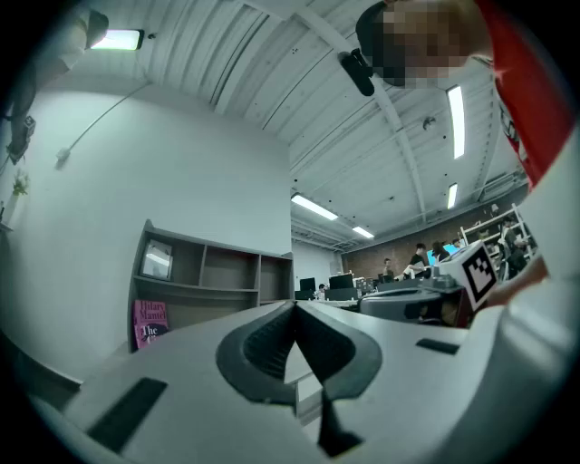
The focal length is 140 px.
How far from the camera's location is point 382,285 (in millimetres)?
1860

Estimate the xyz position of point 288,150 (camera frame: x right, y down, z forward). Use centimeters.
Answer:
(-4.0, -109.9, 168.1)

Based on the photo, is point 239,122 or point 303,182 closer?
point 239,122

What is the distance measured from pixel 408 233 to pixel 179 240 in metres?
5.192

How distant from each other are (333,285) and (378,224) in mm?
2417

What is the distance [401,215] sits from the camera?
325.5 cm

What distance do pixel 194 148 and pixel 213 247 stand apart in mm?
865

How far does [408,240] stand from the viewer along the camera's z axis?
3.510 metres

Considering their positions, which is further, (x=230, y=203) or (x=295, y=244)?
(x=295, y=244)

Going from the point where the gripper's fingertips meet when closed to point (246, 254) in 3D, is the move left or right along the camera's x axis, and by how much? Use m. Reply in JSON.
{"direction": "left", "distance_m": 0.277}

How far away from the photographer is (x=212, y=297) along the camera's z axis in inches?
25.28

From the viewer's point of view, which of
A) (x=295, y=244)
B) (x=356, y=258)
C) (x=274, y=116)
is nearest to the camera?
(x=274, y=116)

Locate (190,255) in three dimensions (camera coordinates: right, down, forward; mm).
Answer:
(-553, 126, 644)

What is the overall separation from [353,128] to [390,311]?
2.075 metres

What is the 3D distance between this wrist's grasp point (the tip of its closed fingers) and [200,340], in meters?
0.080

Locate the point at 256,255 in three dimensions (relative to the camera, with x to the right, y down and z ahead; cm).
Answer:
(-21.2, 13.7, 79.3)

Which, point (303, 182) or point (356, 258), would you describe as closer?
point (303, 182)

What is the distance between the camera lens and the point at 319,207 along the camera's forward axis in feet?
7.789

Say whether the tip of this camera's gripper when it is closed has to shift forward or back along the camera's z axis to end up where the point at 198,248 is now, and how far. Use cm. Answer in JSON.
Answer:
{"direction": "forward", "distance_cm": 53.8}

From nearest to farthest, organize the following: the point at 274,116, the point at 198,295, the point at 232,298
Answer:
the point at 198,295
the point at 232,298
the point at 274,116

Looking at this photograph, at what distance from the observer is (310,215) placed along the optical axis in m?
3.316

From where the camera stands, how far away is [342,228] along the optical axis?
3931mm

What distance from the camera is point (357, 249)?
14.674 feet

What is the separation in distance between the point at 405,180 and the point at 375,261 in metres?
2.764

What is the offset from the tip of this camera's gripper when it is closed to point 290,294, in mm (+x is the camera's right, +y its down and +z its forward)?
(-16, 363, 757)

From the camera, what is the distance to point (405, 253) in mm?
3459

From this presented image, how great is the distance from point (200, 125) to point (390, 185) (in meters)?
3.182
